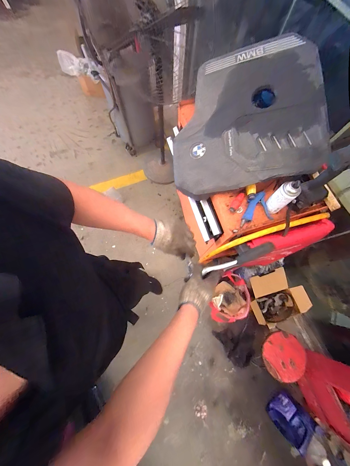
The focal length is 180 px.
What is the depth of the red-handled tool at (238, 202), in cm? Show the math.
Opposite edges: (244, 193), (230, 212)
True span across the view: about 9.3 cm
Span in the image = sqrt((244 - 230)^2 + (212 - 193)^2) = 24 px
Depth = focal length * true span / span in the image = 180 * 9.3 / 24 = 69.8 cm
